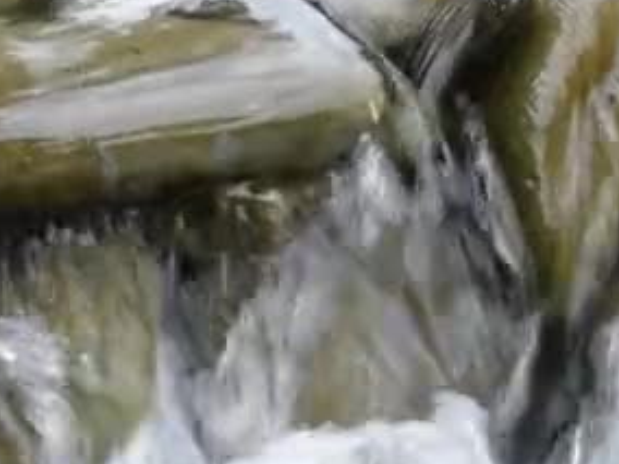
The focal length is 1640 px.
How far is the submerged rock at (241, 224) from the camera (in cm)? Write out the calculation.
Edges: (153, 225), (315, 206)
Actual span ≈ 28.3 cm
Apparent span = √((315 − 153)² + (225 − 206)²) = 163 px
Depth = focal length × actual span ÷ apparent span = 1640 × 28.3 ÷ 163 = 284.7 cm
